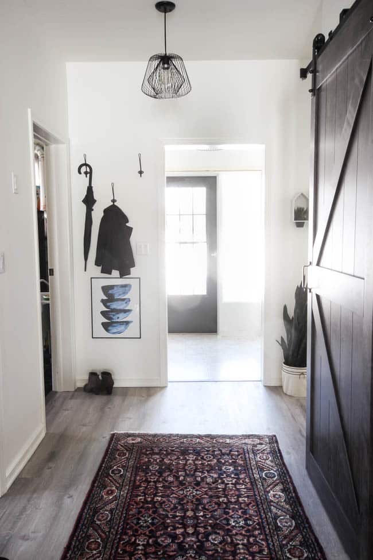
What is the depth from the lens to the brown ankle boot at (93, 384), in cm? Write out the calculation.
Edges: (91, 371), (91, 393)
Real span across the view ≈ 18.5 cm
Span in pixels = 393 - 371 = 22 px
Focal length ≈ 440 px
Distance = focal length * real span / span in pixels = 440 * 18.5 / 22 = 370.0 cm
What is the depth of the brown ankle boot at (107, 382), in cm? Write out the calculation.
Edges: (107, 371), (108, 394)
Real span across the view ≈ 19.8 cm
Span in pixels = sqrt((108 - 107)^2 + (394 - 371)^2) = 23 px
Distance = focal length * real span / span in pixels = 440 * 19.8 / 23 = 378.8 cm
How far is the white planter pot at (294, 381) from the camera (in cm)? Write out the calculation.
Edges: (294, 367), (294, 397)
Real span across the view ≈ 24.6 cm
Span in pixels = 397 - 367 = 30 px
Distance = focal length * real span / span in pixels = 440 * 24.6 / 30 = 360.8 cm
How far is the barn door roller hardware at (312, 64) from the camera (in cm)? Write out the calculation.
Edges: (322, 33), (309, 92)
Real span across the view ≈ 30.3 cm
Span in pixels = sqrt((322 - 309)^2 + (92 - 33)^2) = 60 px
Distance = focal length * real span / span in pixels = 440 * 30.3 / 60 = 222.2 cm
